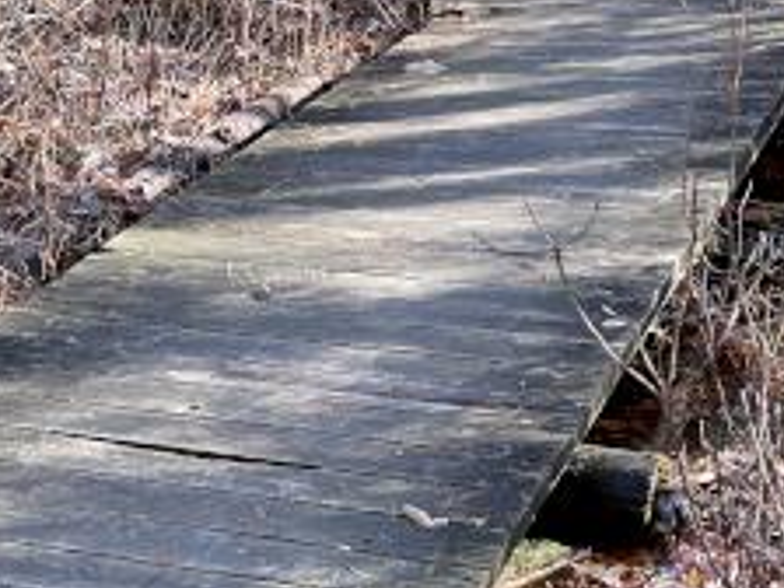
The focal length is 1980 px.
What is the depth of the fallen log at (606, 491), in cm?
462.1
